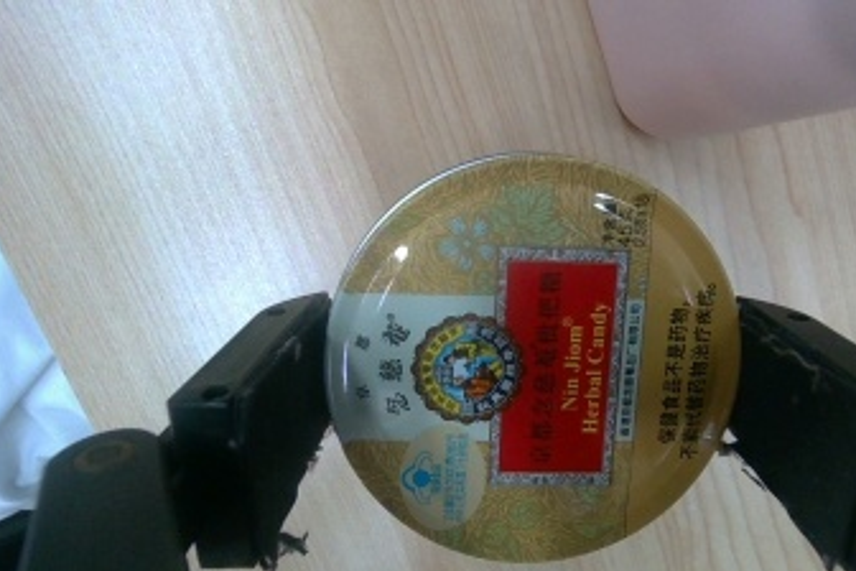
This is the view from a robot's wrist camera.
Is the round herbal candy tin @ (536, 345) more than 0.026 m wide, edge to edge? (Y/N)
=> Y
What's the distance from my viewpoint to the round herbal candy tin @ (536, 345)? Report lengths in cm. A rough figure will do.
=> about 8 cm
